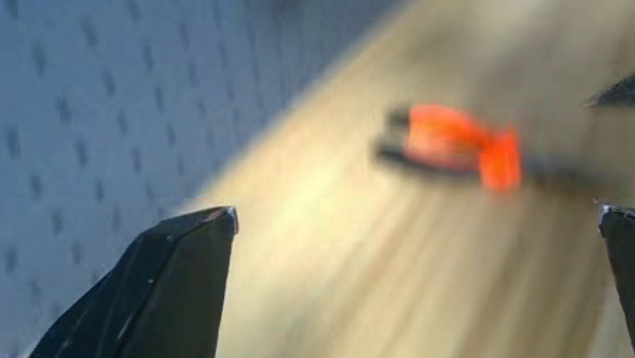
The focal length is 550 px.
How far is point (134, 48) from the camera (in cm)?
24.9
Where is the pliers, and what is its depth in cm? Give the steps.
Pixel: (432, 139)
Opposite edges: (387, 127), (606, 184)
Size in pixels = √((606 - 387)² + (184 - 127)²) = 226 px
Real size ≈ 14.5 cm
Depth = focal length × real size / size in pixels = 550 × 14.5 / 226 = 35.3 cm
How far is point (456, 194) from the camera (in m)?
0.332
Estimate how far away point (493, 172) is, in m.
0.346
